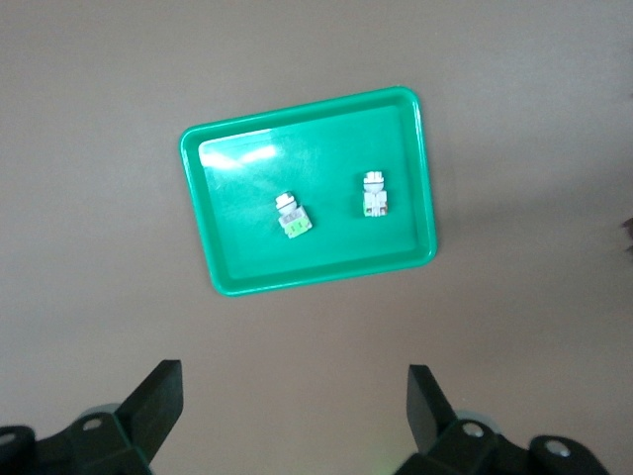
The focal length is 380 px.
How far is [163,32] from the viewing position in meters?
0.53

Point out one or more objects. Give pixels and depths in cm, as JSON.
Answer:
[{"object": "whitish button", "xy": [374, 194], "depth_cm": 52.9}, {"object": "green tray", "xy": [247, 256], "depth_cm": 59.1}]

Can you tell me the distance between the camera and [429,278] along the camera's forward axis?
1.941 feet

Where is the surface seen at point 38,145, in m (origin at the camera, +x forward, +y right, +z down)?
(0.560, -0.415, -0.141)

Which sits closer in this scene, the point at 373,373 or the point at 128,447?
the point at 128,447

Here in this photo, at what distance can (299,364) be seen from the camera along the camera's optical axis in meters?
0.63

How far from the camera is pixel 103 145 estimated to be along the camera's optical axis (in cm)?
55.9

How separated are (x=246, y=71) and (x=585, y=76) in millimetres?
470

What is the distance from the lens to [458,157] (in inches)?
21.78

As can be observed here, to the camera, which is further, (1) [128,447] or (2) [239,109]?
(2) [239,109]

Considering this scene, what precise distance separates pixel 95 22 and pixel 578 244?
76.7 centimetres

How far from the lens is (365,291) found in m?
0.60

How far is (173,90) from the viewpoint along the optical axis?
0.54 metres

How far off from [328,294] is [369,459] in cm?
31.1

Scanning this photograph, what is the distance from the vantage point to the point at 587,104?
0.54 meters

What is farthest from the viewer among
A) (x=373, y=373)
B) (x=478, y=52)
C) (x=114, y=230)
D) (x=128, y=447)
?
(x=373, y=373)

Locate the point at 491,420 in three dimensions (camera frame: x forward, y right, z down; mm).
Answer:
(640, 288, 300)

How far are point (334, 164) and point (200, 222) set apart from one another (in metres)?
0.21
